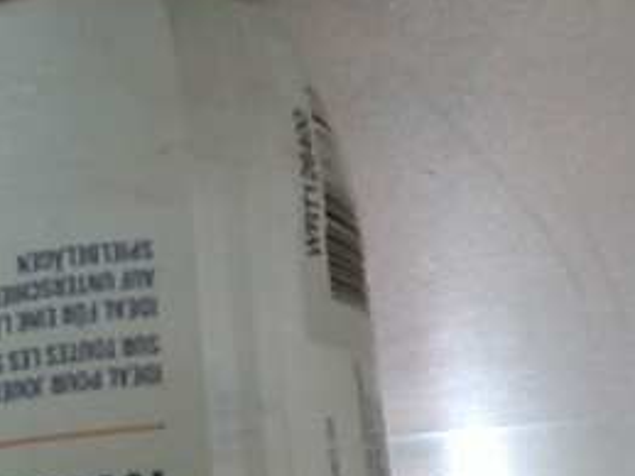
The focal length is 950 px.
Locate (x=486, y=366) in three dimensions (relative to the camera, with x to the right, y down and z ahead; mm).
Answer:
(75, 59, 432)

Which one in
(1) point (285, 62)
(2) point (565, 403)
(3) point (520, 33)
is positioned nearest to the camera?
(1) point (285, 62)

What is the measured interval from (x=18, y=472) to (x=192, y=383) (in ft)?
0.075

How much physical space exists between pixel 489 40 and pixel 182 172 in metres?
0.098

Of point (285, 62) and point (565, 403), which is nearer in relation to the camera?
point (285, 62)

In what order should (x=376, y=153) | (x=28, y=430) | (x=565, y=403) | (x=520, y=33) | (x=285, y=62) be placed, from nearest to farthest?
(x=28, y=430) → (x=285, y=62) → (x=520, y=33) → (x=376, y=153) → (x=565, y=403)

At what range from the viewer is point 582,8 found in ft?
0.628

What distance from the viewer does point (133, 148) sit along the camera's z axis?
121 millimetres

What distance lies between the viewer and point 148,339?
0.369ft

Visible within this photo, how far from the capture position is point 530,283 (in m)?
0.334

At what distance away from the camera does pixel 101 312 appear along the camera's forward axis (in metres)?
0.113

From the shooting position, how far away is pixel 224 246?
0.394 ft

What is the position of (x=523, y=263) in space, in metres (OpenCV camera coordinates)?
(0.066, 0.009, 0.316)

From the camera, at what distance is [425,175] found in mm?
251

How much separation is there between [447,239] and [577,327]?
12.2cm

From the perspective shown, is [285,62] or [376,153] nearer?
[285,62]

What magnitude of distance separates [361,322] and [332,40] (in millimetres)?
76

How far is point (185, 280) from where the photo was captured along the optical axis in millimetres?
116

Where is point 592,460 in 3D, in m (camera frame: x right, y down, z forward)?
(0.200, 0.163, 0.698)

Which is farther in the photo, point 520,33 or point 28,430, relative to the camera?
point 520,33

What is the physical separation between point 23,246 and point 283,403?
3.8 centimetres

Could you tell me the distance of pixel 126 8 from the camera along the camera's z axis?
13.2 cm

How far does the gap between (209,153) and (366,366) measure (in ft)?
0.123
